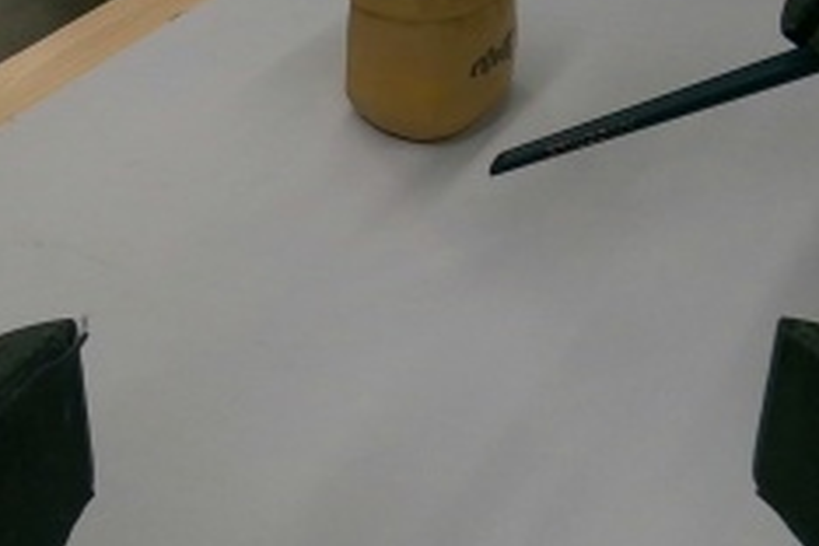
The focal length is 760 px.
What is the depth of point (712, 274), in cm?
28.5
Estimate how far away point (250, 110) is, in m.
0.387
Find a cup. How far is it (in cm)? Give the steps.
Pixel: (432, 36)
Endpoints: (350, 12), (514, 19)
Size in the image = sqrt((514 - 350)^2 + (19 - 12)^2) = 164 px
Real size ≈ 7.2 cm
Depth = focal length * real size / size in the image = 760 * 7.2 / 164 = 33.4 cm
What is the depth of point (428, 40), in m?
0.317
